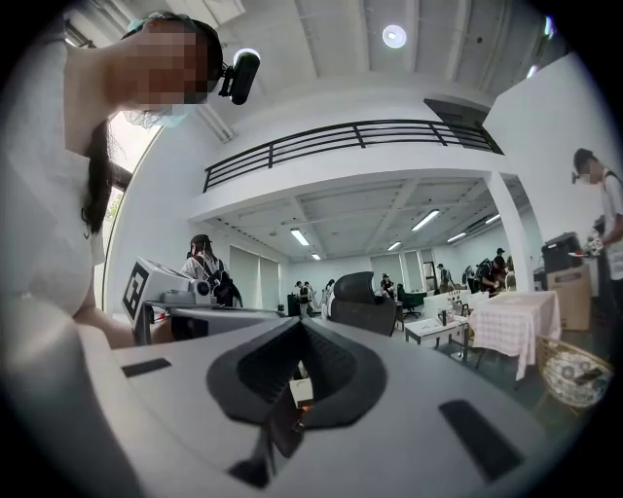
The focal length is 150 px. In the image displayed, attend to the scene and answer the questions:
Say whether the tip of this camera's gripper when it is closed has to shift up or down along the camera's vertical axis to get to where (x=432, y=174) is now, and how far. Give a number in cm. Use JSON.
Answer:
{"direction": "up", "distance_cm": 104.0}

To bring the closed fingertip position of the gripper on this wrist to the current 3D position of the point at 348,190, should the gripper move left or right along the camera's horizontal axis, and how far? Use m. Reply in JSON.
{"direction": "right", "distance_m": 0.677}

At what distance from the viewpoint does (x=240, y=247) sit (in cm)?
373.0

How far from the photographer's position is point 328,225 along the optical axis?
3625 millimetres

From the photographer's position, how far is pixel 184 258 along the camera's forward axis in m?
2.081

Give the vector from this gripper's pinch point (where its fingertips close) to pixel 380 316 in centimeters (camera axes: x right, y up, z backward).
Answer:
(33.8, -25.9, -49.2)

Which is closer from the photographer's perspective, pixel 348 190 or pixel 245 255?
pixel 348 190

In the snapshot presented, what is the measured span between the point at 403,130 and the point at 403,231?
304.1 cm

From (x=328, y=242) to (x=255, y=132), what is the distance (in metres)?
3.603

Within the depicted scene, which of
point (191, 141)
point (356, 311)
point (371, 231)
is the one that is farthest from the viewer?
point (371, 231)

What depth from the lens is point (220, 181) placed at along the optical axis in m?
2.419

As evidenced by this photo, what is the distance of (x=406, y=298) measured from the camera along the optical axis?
3824mm

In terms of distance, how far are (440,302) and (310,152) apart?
4.442 m

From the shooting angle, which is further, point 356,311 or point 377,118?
point 377,118

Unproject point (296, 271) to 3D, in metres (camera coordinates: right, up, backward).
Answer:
(-0.379, -0.797, -4.934)

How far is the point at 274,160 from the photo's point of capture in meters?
2.226

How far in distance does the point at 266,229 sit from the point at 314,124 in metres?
2.556

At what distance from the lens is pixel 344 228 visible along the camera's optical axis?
3817mm

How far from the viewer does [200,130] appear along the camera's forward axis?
7.498ft

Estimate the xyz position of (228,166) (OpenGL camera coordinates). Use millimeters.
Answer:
(-1549, 1599, -2463)

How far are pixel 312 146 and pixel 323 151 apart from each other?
0.235 m

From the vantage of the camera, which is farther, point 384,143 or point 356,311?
point 384,143

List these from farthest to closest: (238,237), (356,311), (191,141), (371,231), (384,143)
(371,231)
(238,237)
(191,141)
(384,143)
(356,311)

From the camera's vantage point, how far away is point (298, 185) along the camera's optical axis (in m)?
1.764

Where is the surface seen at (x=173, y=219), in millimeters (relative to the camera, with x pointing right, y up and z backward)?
(-2202, 480, -1908)

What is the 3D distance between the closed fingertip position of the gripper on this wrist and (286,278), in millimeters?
4969

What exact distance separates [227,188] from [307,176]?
4.310ft
